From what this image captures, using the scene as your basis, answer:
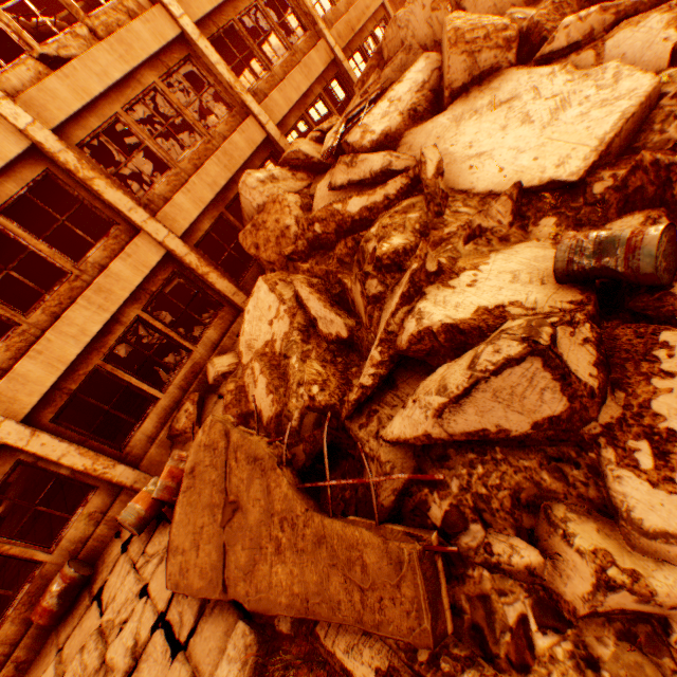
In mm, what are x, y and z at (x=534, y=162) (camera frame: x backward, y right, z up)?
(-5293, 3068, 2754)

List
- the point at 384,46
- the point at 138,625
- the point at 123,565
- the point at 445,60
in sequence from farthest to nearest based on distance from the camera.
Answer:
1. the point at 384,46
2. the point at 445,60
3. the point at 123,565
4. the point at 138,625

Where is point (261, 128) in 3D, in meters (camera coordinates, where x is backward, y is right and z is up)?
(-10.23, -2.32, 6.35)

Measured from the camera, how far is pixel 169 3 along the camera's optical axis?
853 cm

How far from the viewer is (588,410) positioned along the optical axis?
2836 mm

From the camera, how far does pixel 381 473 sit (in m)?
3.51

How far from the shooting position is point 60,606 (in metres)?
6.32

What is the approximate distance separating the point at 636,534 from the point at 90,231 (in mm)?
17444

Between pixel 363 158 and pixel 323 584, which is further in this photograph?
pixel 363 158

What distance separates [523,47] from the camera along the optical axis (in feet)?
23.0

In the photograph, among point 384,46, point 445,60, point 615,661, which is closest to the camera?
point 615,661

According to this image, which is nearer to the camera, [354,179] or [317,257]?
[317,257]

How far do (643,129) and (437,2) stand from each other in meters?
6.18

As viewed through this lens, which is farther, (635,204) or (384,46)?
(384,46)

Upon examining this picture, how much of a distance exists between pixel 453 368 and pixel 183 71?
15.8 metres

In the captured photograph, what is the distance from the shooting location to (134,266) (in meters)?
7.83

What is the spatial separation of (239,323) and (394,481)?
715cm

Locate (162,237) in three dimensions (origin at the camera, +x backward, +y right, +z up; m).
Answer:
(-8.18, -4.26, 2.44)

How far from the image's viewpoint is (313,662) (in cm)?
338

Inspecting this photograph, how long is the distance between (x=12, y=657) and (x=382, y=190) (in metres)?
11.1

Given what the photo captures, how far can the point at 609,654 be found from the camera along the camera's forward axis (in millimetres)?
2373

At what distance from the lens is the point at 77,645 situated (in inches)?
229

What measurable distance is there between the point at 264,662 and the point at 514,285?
4827 millimetres
